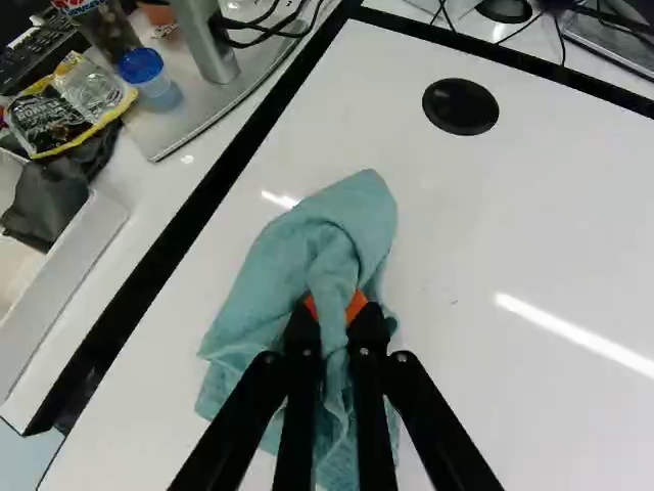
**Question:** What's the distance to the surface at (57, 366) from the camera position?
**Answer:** Around 247 millimeters.

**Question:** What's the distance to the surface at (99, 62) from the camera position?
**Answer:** Around 375 millimeters.

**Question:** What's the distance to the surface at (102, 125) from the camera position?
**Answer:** Around 327 millimeters.

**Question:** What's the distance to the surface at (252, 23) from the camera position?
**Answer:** Around 320 millimeters.

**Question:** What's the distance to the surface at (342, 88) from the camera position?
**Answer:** Around 295 millimeters.

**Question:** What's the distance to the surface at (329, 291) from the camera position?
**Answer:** Around 146 millimeters.

